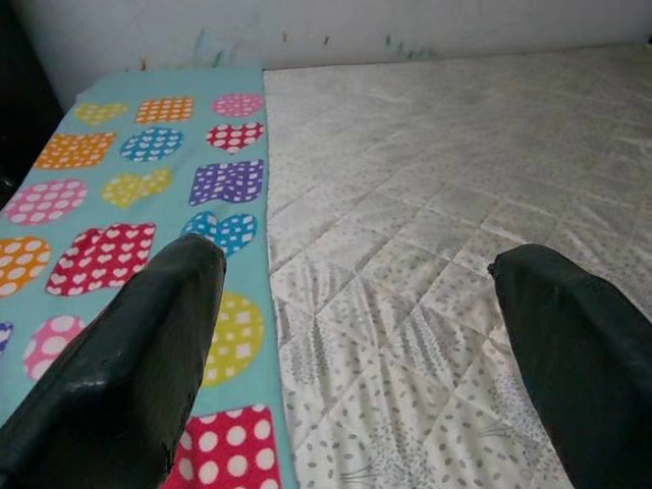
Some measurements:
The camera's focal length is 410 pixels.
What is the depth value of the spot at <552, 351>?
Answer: ~0.079 metres.
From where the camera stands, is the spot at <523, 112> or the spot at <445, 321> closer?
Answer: The spot at <445, 321>.
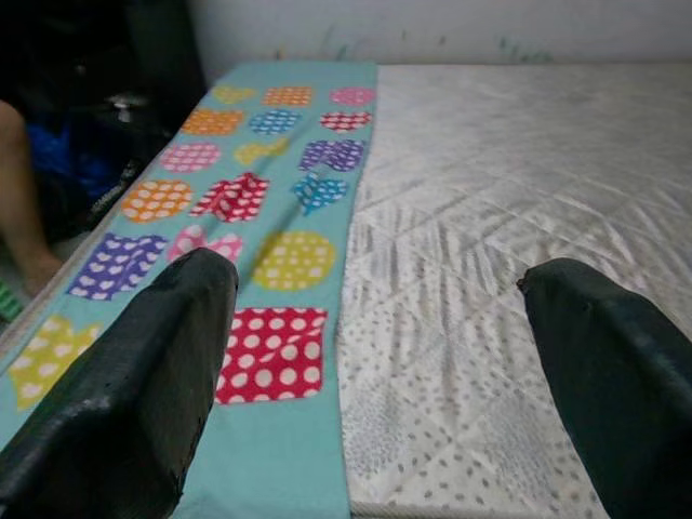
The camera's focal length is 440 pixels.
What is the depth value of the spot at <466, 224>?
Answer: ~0.749 metres.
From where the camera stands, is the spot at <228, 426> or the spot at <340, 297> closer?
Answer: The spot at <228, 426>.
